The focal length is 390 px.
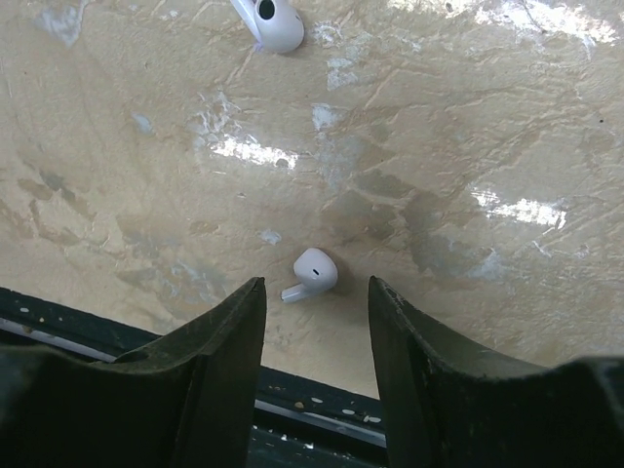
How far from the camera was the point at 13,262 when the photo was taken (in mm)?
207

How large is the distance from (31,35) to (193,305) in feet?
0.430

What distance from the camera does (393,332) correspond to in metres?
0.095

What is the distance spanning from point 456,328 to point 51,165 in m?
0.195

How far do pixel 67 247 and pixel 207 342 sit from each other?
151 mm

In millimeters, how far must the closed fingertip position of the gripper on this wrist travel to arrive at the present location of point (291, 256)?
21

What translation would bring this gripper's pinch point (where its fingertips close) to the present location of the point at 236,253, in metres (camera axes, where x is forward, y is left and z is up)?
(0.020, 0.035, 0.012)

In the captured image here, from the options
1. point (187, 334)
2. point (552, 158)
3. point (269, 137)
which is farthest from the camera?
point (269, 137)

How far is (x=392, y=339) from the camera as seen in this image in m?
0.097

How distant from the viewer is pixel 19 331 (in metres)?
0.227

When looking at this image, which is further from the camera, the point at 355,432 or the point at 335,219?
the point at 355,432

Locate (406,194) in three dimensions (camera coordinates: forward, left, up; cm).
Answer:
(14.1, -3.2, 1.7)

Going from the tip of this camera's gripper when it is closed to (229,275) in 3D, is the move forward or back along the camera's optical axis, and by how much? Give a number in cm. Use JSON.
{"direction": "forward", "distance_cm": 2.5}

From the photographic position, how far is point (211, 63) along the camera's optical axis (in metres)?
0.140

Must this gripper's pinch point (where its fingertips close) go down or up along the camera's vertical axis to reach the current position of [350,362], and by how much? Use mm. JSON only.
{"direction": "down", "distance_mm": 39}

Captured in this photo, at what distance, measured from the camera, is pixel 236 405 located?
9.5 cm

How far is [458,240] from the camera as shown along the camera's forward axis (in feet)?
0.469

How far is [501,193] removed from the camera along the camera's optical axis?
0.436 feet

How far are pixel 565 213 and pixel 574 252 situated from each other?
1.5cm

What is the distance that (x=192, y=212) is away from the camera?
0.546 feet

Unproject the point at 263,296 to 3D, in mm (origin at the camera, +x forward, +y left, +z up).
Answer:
(137, 20, -20)

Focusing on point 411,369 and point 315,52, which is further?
point 315,52

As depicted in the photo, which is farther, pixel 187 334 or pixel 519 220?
pixel 519 220

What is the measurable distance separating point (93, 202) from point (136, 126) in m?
0.047

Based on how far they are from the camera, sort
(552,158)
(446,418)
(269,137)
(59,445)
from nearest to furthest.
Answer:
(59,445)
(446,418)
(552,158)
(269,137)

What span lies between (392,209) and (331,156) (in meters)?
0.030

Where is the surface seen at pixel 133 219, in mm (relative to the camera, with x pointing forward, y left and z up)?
(176, 86, 9)
